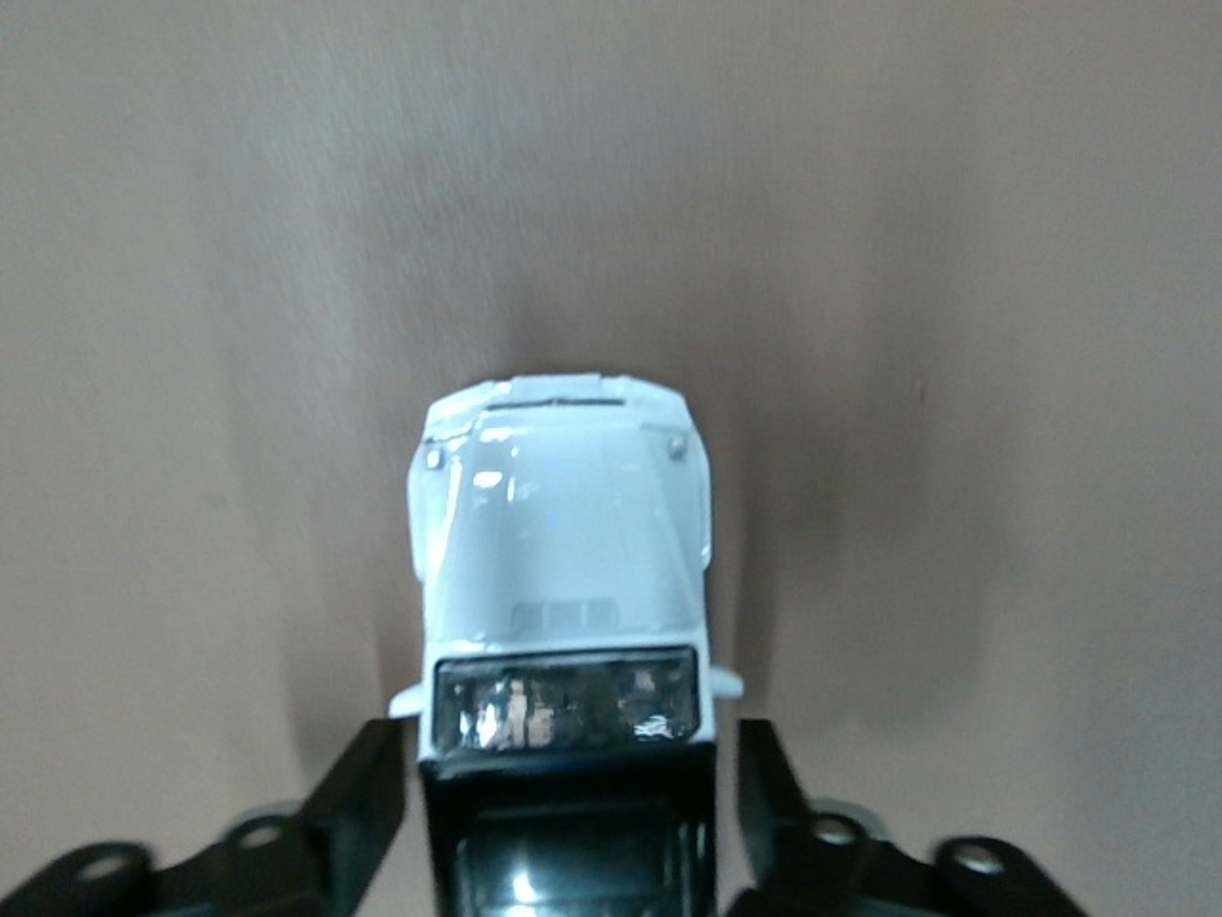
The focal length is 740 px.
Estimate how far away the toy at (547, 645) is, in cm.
12.2
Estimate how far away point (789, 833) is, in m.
0.111
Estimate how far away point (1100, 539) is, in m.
0.159
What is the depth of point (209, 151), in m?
0.133
